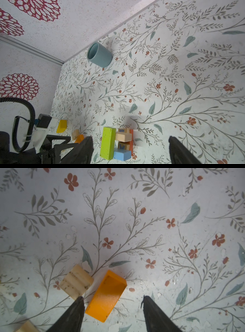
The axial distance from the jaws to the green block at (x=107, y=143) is 85 millimetres.
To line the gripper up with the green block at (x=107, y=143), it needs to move 51 millimetres left.
